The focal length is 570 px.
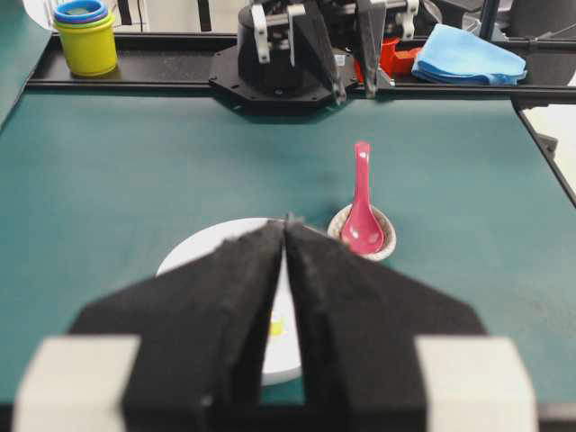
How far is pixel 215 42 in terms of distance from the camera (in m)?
0.594

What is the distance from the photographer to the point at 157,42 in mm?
596
